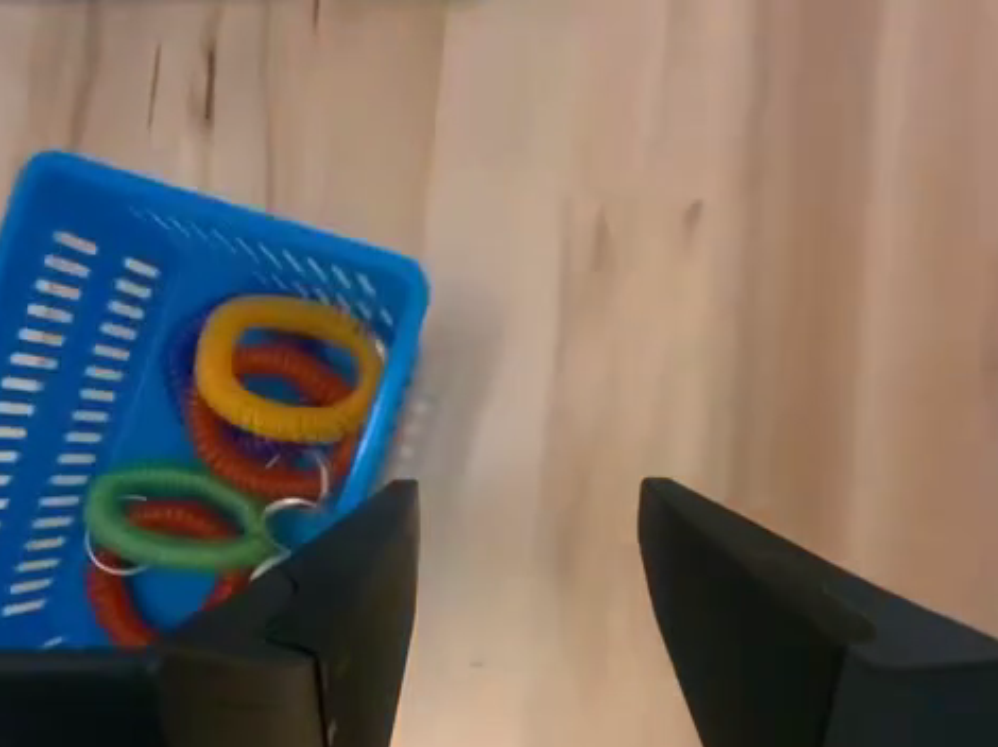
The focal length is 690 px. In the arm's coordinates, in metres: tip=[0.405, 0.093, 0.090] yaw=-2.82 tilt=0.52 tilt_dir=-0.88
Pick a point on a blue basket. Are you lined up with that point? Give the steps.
Blue basket: at (45, 404)
Spot straight below the gripper: (575, 496)
Gap right in the picture ≈ -0.148 m
Gap up in the picture ≈ 0.026 m
Picture right, in the arm's axes = (cos(yaw), sin(yaw)) = (cos(-2.82), sin(-2.82)) = (-0.949, -0.316)
Picture up, in the arm's axes = (-sin(yaw), cos(yaw)) = (0.316, -0.949)
Move = gap right × picture right + gap up × picture up = -0.148 × (-0.949, -0.316) + 0.026 × (0.316, -0.949) = (0.149, 0.022) m
Target = tip + move = (0.405, 0.093) + (0.149, 0.022) = (0.554, 0.115) m
Length of the move = √(0.149² + 0.022²) = 0.151 m
Lined up (within 0.02 m)? 0.151 ≥ 0.02, so no
